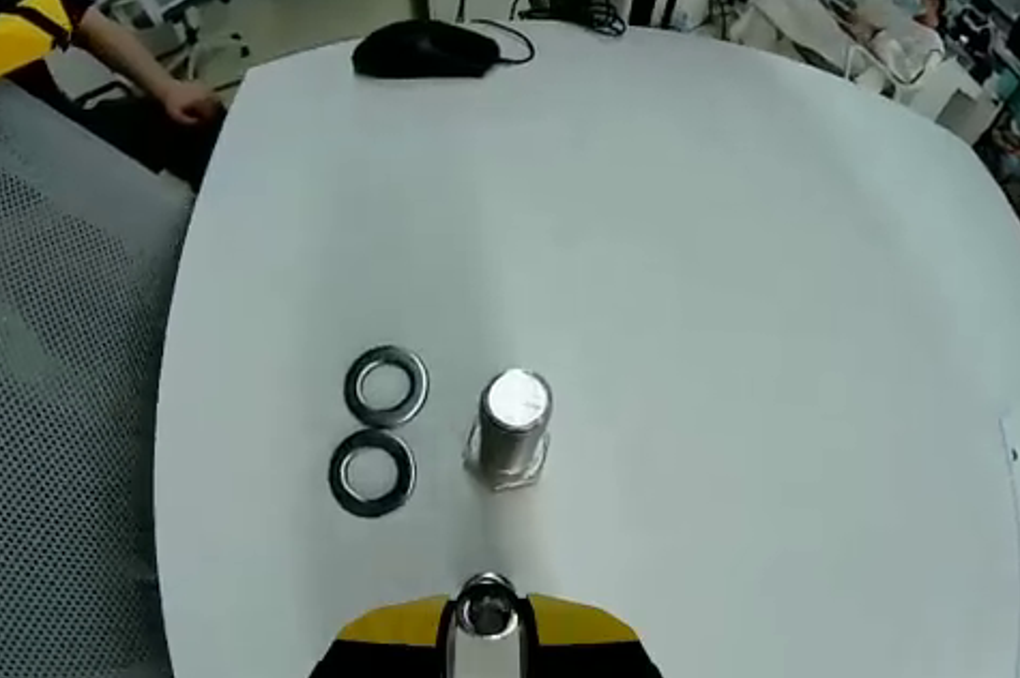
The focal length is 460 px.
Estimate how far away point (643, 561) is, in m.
0.16
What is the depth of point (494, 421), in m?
0.12
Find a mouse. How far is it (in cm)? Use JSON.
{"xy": [409, 48], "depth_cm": 25.2}
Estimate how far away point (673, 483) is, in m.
0.17
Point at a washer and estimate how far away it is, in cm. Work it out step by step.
Pixel: (376, 359)
Edges: (344, 387), (428, 387)
Size in pixels = 428 − 344 = 84 px
Actual size ≈ 3.6 cm
Distance = focal length × actual size ÷ size in pixels = 460 × 3.6 ÷ 84 = 19.7 cm
